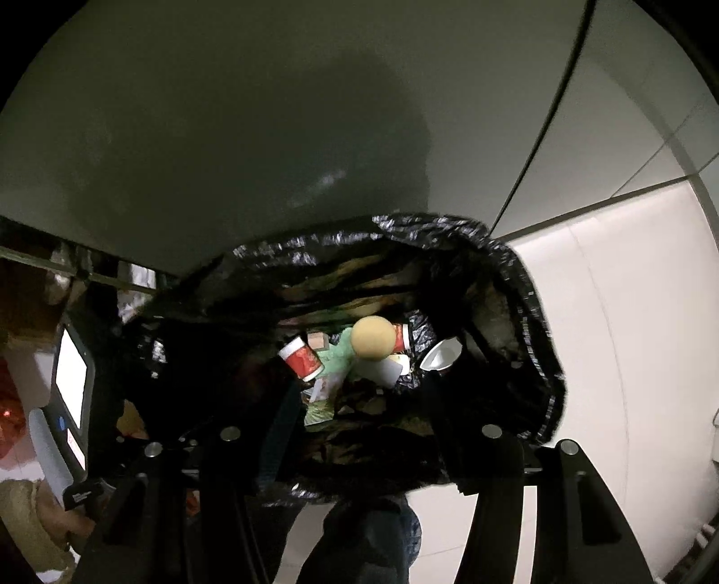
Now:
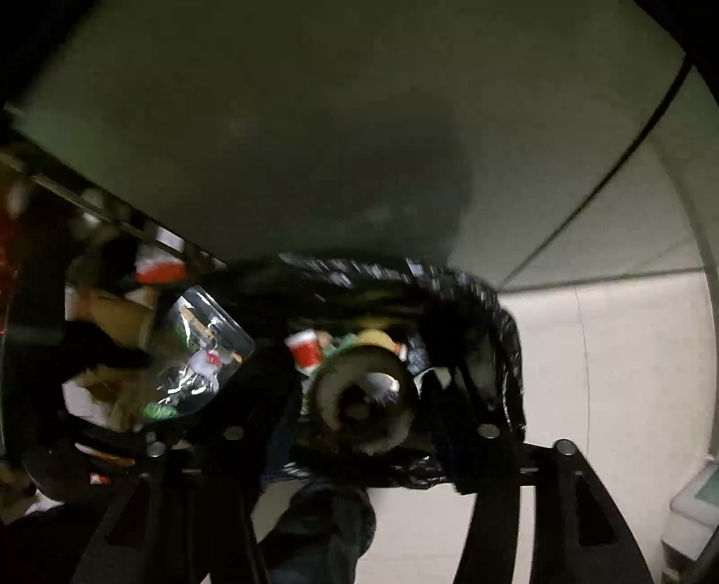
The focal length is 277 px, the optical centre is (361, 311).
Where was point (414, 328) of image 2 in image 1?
[411, 303]
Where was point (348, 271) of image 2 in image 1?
[308, 246]
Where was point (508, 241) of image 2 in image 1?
[484, 174]
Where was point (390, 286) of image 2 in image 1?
[361, 252]
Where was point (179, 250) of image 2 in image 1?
[153, 287]
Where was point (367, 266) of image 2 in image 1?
[330, 236]
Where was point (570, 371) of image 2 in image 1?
[585, 310]
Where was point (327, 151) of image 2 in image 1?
[233, 104]
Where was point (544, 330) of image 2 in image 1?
[547, 273]
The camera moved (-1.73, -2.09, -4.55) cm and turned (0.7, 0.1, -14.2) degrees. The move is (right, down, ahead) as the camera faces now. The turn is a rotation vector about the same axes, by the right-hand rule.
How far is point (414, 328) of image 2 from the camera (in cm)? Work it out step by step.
Match in image 1: (411, 303)
Lens distortion: small
With the camera's turn undone = (411, 303) rotated by (-0.7, -0.1, 14.2) degrees = (411, 319)
Disparity in y = 319 - 328 = -9 px, too small to triangulate
Depth by eye: about 58.3 cm
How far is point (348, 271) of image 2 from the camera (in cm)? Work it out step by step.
Match in image 1: (308, 246)
Lens distortion: small
With the camera's turn undone = (308, 246) rotated by (-0.7, -0.1, 14.2) degrees = (325, 238)
Disparity in y = 238 - 271 = -33 px
Pixels from centre = 238 - 311 = -73 px
Depth = (focal length * move down - pixels from centre * move ahead) / disparity = (277 * (-2.09) - (-73) * (-4.55)) / (-33) = (-578.93 - 332.15) / (-33) = -911.08 / (-33) = 27.6 cm
